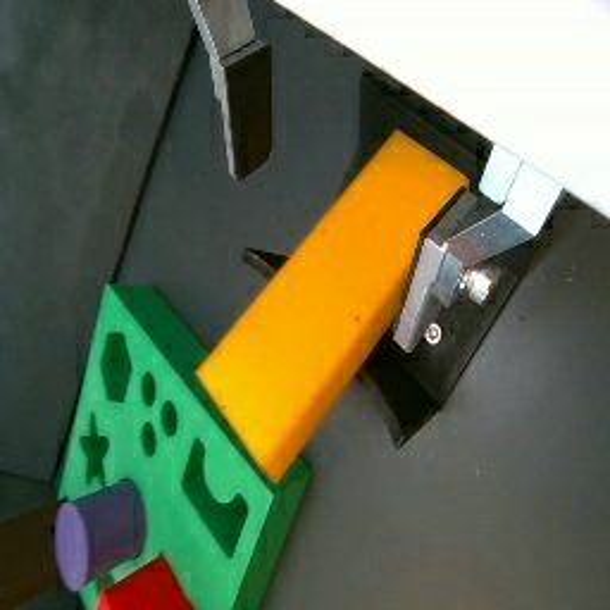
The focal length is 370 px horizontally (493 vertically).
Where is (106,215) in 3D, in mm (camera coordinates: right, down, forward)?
(-207, -74, 400)

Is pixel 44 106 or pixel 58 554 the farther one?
pixel 44 106

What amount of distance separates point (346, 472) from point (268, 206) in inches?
6.65

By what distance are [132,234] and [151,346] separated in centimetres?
14.6

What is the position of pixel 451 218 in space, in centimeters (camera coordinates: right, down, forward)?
(4.4, -1.9, 10.7)

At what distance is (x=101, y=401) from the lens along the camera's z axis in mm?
356

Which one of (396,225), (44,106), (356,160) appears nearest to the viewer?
(396,225)

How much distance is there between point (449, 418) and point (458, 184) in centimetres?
10.6

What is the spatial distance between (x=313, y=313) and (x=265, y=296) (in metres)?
0.025

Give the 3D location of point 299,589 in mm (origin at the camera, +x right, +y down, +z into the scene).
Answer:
(1, 165, 288)

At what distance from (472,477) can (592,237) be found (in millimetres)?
118

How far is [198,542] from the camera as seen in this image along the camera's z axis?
11.00 inches

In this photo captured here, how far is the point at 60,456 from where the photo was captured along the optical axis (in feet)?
1.657

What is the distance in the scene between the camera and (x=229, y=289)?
33.2 cm

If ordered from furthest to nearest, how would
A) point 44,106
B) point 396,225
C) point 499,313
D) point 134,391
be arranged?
point 44,106, point 134,391, point 499,313, point 396,225

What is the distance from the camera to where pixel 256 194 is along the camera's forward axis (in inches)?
12.48

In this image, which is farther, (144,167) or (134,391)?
(144,167)

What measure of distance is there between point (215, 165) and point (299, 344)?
21.7 cm

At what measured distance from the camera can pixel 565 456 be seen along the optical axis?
196mm

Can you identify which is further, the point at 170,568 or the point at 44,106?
the point at 44,106

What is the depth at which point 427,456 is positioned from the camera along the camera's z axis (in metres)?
0.236

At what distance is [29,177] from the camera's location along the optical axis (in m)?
0.375

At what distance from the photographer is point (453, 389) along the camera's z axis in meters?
0.228
